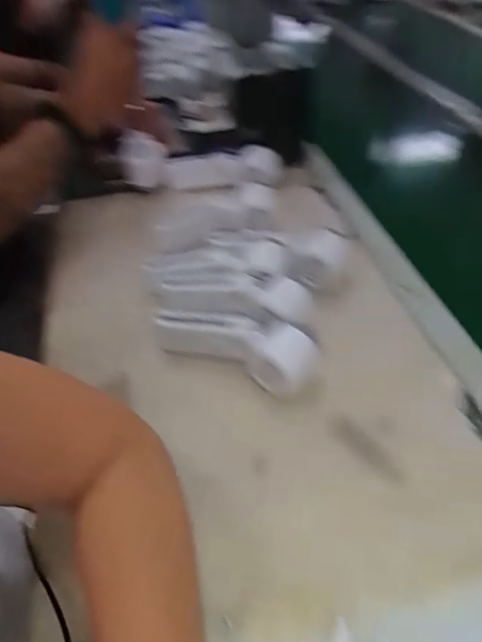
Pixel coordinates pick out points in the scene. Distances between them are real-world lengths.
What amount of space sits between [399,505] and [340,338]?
17.0 centimetres

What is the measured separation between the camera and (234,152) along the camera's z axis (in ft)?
2.138

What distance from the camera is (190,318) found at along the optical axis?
0.441 m

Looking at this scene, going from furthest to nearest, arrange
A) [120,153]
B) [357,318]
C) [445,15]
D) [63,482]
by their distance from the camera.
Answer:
[445,15] → [120,153] → [357,318] → [63,482]

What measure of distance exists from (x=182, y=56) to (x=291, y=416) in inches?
30.09

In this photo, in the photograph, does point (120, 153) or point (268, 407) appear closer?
point (268, 407)

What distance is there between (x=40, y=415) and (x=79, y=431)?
0.086 feet

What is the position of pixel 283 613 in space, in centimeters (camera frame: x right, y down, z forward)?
(3.1, 20.8, 29.8)

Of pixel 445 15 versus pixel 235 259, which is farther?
pixel 445 15

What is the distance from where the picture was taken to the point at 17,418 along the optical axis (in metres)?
0.270

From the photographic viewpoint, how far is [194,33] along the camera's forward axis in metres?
0.921

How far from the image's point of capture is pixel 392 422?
40.5 cm

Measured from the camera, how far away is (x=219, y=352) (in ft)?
1.449

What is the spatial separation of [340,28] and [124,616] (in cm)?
131.8

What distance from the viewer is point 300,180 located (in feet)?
2.241

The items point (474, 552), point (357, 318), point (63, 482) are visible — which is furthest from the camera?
point (357, 318)

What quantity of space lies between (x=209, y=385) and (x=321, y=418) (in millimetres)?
112

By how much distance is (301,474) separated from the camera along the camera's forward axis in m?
0.361

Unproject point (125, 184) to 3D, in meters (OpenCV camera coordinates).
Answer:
(-0.172, -0.202, 0.659)

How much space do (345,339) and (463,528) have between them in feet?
0.645

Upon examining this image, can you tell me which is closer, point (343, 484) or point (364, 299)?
point (343, 484)

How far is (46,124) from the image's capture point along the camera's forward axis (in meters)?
0.513

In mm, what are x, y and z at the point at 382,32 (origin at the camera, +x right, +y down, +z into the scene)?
(387, -784, 1238)
